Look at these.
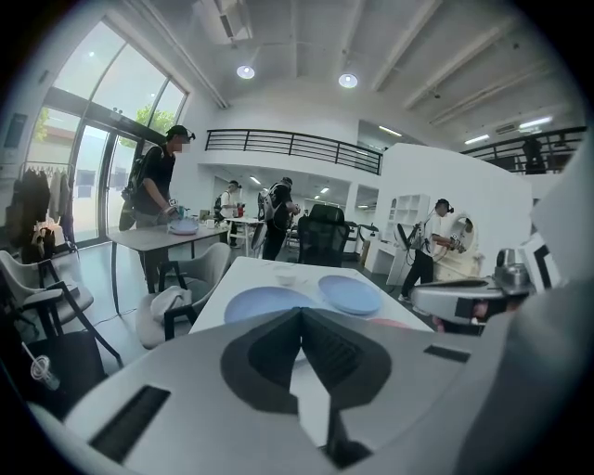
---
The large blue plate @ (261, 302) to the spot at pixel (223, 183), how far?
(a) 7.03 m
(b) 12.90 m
a
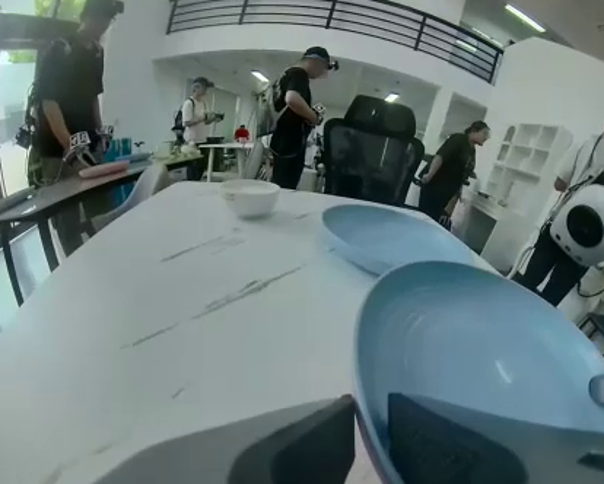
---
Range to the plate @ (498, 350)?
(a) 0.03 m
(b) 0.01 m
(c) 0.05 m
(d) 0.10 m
d
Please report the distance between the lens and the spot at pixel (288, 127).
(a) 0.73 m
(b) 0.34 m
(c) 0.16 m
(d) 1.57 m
d
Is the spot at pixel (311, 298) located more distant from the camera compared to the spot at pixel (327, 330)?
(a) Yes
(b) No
a
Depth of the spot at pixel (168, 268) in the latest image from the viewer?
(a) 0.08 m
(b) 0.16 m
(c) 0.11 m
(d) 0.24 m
d
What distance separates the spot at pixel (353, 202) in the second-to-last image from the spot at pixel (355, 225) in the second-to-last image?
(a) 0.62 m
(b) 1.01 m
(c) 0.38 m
b
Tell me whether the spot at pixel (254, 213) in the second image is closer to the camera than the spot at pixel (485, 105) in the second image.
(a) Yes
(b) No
a
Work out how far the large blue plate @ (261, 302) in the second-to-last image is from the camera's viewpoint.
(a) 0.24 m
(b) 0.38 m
b
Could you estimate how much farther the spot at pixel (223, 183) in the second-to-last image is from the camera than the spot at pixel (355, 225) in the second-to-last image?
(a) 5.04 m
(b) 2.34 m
b
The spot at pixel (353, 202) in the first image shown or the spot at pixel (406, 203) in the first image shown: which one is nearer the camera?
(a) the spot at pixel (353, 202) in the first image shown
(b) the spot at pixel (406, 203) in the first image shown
b
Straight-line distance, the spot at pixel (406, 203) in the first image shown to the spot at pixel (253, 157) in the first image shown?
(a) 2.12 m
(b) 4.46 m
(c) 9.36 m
b
